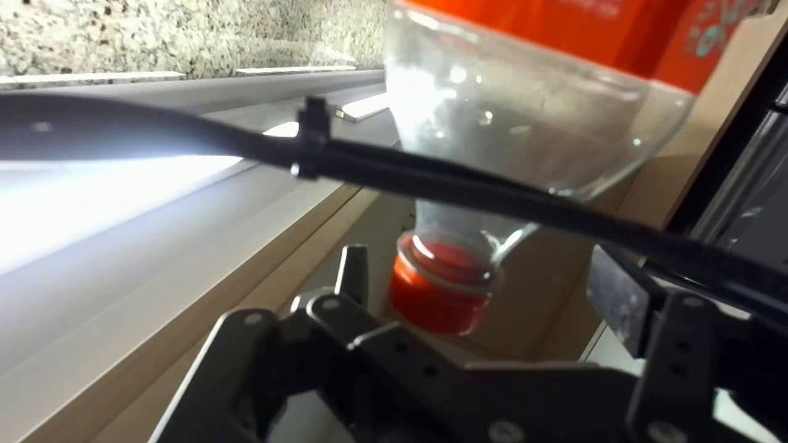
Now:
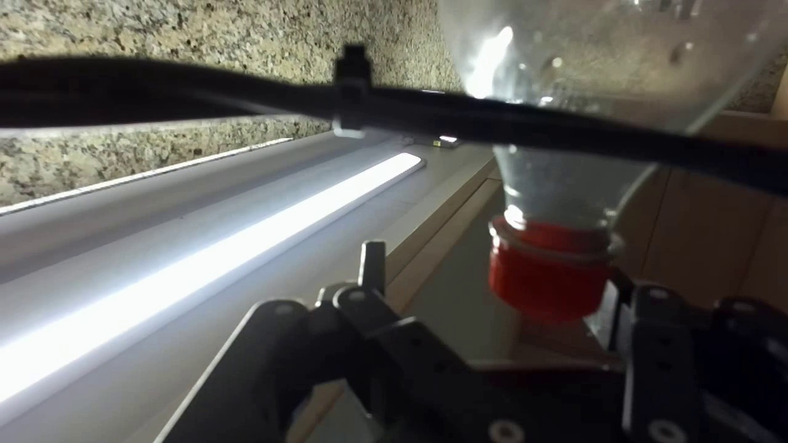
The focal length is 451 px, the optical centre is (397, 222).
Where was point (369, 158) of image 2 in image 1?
[266, 116]
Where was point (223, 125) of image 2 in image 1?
[105, 45]
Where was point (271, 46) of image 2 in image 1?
out of view
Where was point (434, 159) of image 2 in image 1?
[335, 130]
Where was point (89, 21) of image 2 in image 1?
out of view
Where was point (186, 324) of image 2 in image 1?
[32, 276]
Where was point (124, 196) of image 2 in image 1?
out of view
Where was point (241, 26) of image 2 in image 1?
out of view
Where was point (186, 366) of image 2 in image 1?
[29, 326]
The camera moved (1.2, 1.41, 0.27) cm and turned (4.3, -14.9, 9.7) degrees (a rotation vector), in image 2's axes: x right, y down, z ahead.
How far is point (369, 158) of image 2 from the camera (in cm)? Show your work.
In image 1: (266, 116)
Lens distortion: small
Corrected for the turn = (266, 116) rotated by (-4.3, 14.9, -9.7) degrees = (375, 167)
Shift in y = 167 - 158 = 9 px, too small to triangulate
Estimated depth ≈ 70.8 cm
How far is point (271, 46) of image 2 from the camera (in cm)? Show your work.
In image 1: out of view, so can't triangulate
Estimated depth ≈ 54.9 cm
